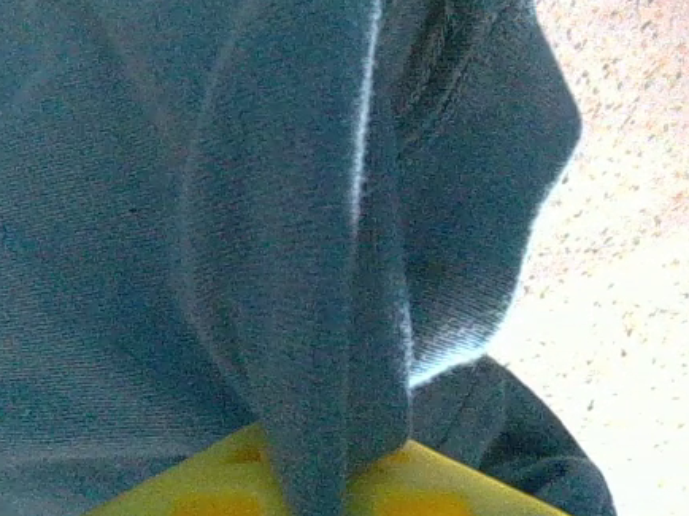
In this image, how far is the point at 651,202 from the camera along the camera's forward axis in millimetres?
267

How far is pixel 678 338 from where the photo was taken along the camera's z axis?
28.4 centimetres

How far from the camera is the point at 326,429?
0.229ft

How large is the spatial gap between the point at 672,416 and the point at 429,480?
26.0cm

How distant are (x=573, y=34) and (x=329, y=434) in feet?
0.72

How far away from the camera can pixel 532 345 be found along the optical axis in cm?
25.8

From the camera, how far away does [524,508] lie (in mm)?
68

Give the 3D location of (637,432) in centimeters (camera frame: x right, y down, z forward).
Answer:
(12.9, 7.7, 28.5)

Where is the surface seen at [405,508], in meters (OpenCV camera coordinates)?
(0.007, 0.028, 0.071)

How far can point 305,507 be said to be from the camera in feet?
0.22

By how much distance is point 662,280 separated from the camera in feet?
0.90

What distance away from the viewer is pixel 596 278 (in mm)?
263

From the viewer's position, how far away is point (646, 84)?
0.26 m

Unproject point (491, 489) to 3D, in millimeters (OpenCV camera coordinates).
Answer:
(17, 26, 73)

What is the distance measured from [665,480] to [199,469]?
28.5 cm
